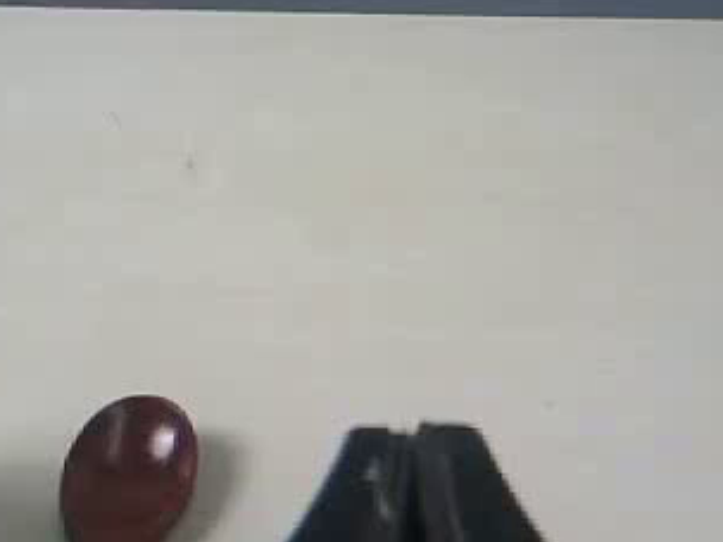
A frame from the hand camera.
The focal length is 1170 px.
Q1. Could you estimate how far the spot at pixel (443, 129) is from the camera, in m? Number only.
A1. 0.566

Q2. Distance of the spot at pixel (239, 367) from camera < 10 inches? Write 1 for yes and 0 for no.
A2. 0

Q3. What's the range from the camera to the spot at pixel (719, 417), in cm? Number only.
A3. 40.0

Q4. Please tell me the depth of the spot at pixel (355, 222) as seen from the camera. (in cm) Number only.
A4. 50.0

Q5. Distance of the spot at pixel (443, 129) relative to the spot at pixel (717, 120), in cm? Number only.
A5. 13.9

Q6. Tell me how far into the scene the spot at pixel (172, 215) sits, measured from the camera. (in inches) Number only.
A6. 19.9

